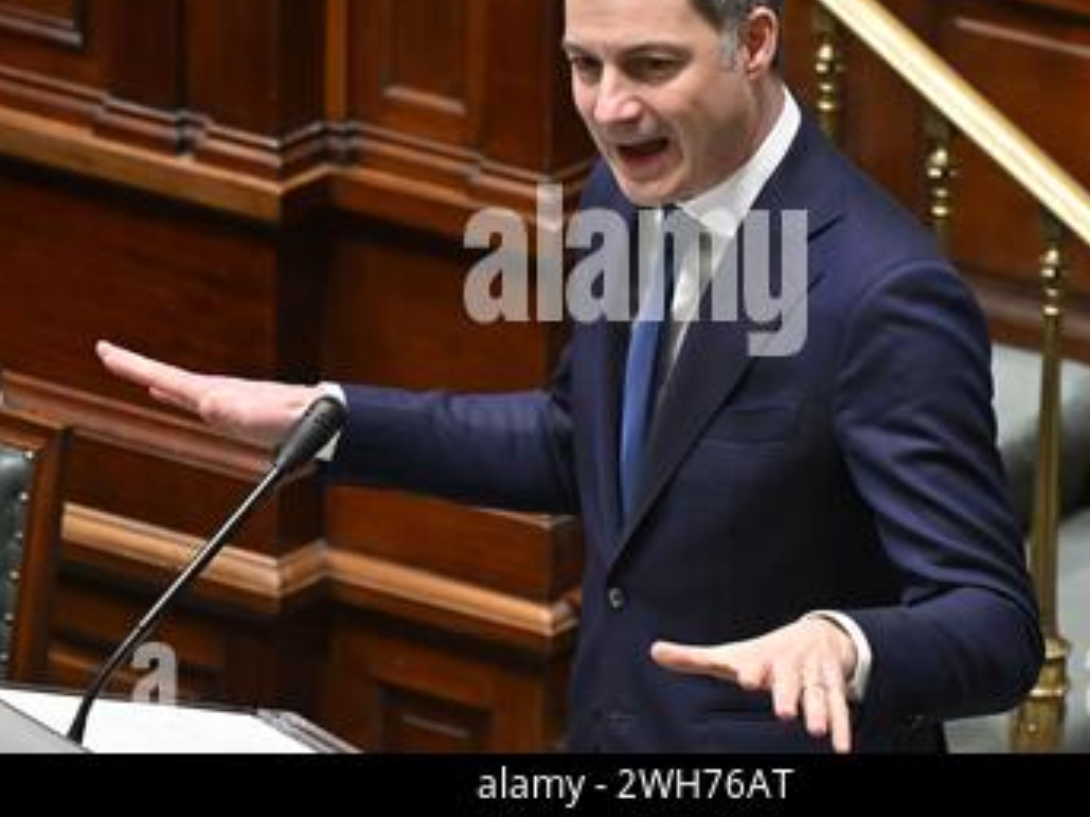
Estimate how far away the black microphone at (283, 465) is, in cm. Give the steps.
Edges: (338, 401), (68, 738)
Physical span across the view ≈ 34.5 cm
Apparent span = √((338 - 68)² + (738 - 401)²) = 432 px
Focal length ≈ 8230 px
Distance from the camera = focal length × physical span / apparent span = 8230 × 34.5 / 432 = 657.3 cm
